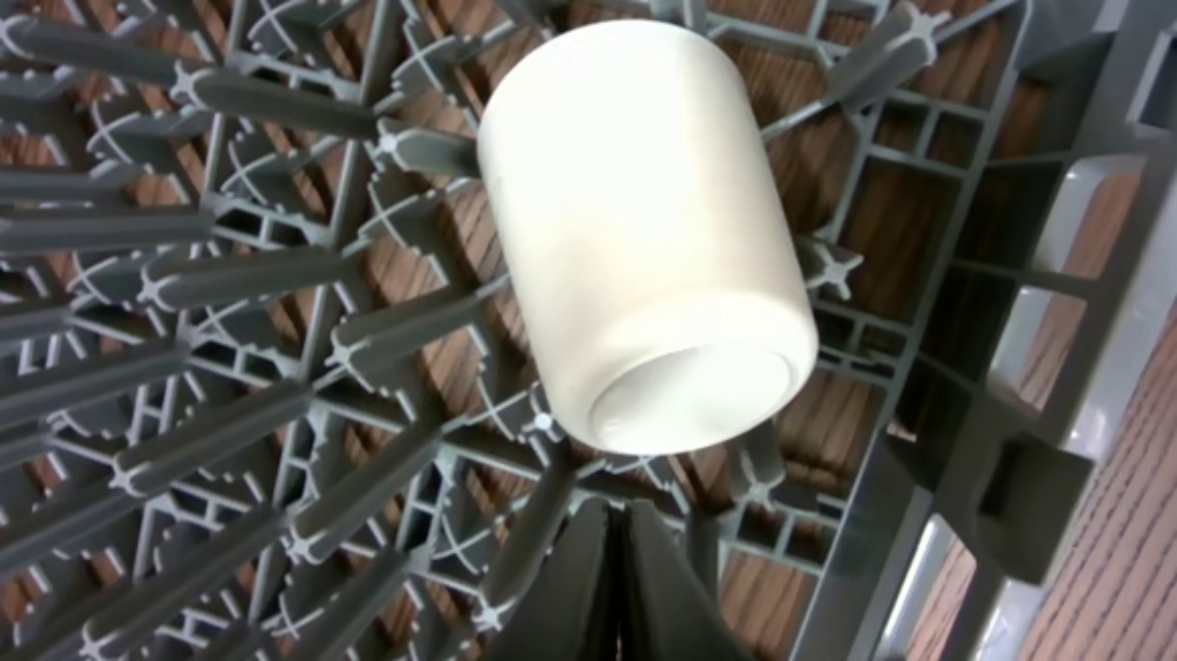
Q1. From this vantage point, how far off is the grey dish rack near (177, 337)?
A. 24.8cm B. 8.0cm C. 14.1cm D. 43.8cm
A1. A

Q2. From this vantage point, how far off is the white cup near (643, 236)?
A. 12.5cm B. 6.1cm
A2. A

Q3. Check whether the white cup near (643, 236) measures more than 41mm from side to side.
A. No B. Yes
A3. B

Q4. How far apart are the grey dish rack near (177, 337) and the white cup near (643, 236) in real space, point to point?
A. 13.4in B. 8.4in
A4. B

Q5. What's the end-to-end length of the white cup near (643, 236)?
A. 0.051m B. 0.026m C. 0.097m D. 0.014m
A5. C

